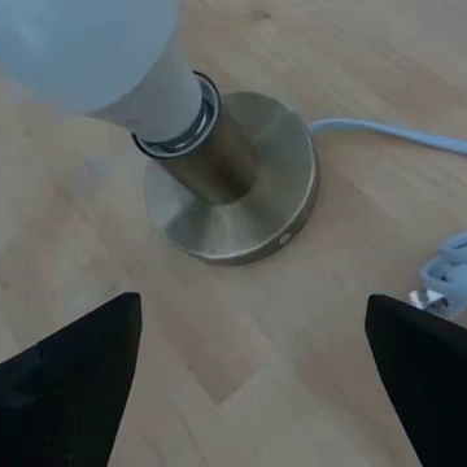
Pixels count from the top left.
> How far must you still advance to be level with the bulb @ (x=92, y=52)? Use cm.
For the fingertips to be even with the bulb @ (x=92, y=52), the arm must advance 3.0 cm.
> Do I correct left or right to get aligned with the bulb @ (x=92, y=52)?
For alignment with the bulb @ (x=92, y=52), the direction of travel is left.
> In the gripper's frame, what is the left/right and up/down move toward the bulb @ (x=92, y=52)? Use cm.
In the gripper's frame, pointing the fingers straight at the bulb @ (x=92, y=52) calls for a shift of 4.3 cm to the left and 6.2 cm up.
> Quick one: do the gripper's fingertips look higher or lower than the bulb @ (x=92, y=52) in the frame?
In the frame, the gripper's fingertips appear lower than the bulb @ (x=92, y=52).
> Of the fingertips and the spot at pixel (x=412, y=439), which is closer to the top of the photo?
The fingertips are closer to the top edge than the spot at pixel (x=412, y=439).
